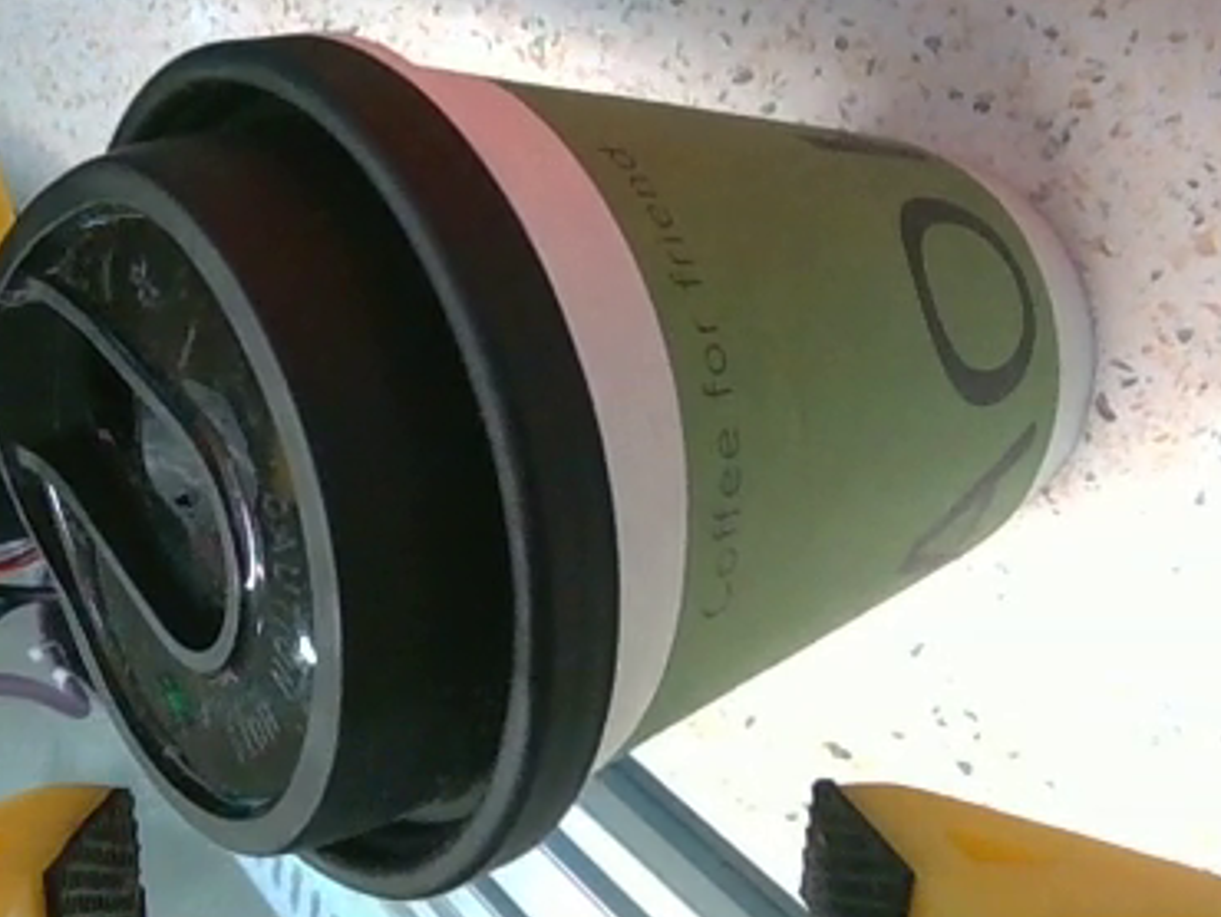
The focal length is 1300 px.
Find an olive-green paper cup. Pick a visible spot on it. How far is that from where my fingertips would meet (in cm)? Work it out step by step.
Where the fingertips would meet: pixel (469, 845), depth ≈ 9.3 cm
Olive-green paper cup: pixel (843, 390), depth ≈ 13.3 cm
Ahead = object depth − fingertip depth = 13.3 − 9.3 = 4.0 cm
Right of the fingertips ≈ 3.9 cm
Down from the fingertips ≈ -3.2 cm
Total distance = √(ahead² + right² + down²) = √(4.0² + 3.9² + (-3.2)²) = 6.4 cm
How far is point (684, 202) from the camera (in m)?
0.128
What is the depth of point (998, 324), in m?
0.160
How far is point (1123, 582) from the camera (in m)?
0.180
